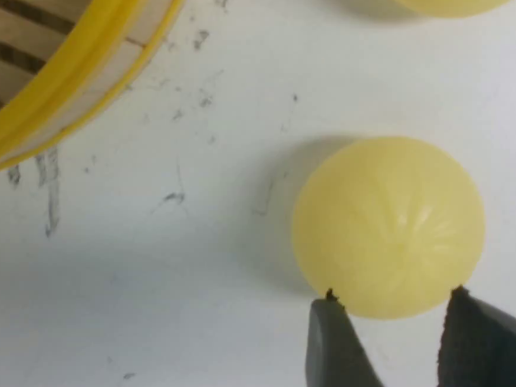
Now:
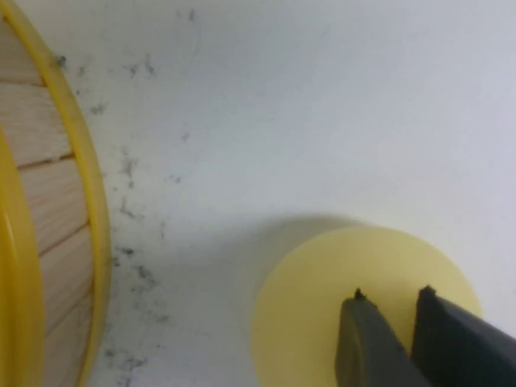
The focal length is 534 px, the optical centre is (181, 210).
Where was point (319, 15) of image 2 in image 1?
out of view
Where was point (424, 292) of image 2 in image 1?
on the gripper
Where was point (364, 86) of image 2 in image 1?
out of view
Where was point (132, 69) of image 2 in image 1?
out of view
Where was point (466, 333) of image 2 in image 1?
on the gripper
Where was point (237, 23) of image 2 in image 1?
out of view
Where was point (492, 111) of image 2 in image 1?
out of view
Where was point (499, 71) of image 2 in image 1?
out of view
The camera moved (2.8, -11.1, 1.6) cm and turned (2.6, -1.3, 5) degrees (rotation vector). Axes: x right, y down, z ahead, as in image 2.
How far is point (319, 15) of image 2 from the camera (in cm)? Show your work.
In image 1: out of view, so can't triangulate
Estimated depth ≈ 13.2 cm
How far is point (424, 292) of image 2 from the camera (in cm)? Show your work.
In image 1: it moves with the camera, so can't triangulate
Estimated depth ≈ 11.5 cm
